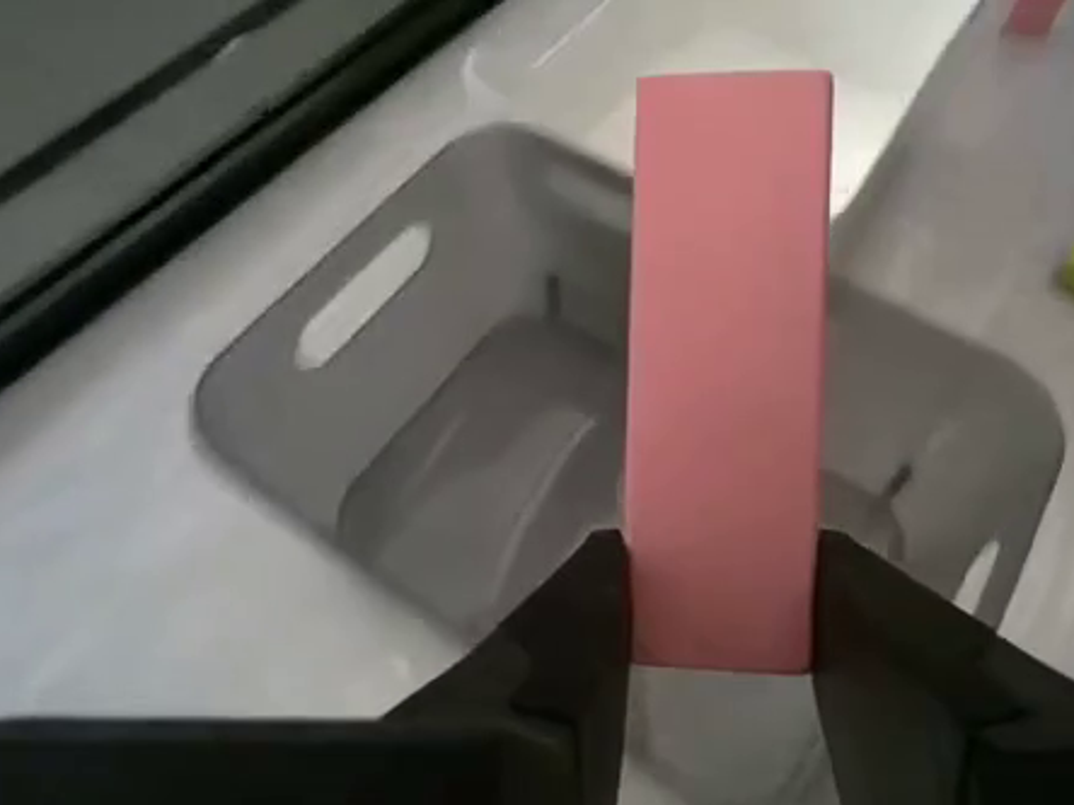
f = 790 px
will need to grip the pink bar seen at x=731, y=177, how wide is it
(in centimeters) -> about 2.4 centimeters
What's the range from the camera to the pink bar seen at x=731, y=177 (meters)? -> about 0.099 meters
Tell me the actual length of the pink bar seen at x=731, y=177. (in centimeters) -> about 7.5 centimeters
